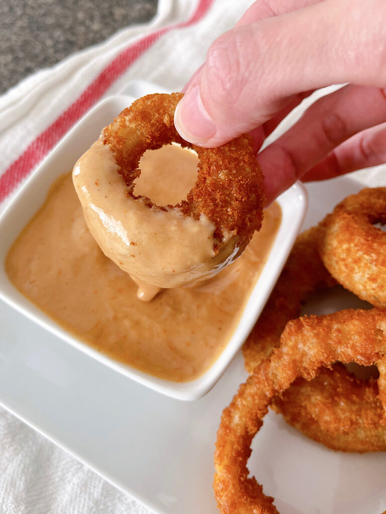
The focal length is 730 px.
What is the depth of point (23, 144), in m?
0.337
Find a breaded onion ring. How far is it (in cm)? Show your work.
Position in the image: (169, 226)
Edge pixels: (90, 150), (244, 247)
Size in the image = √((244 - 90)² + (247 - 150)²) = 182 px
True size ≈ 6.0 cm
Distance = focal length · true size / size in the image = 730 · 6.0 / 182 = 24.1 cm
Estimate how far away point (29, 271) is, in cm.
26.8
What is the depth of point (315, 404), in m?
0.275
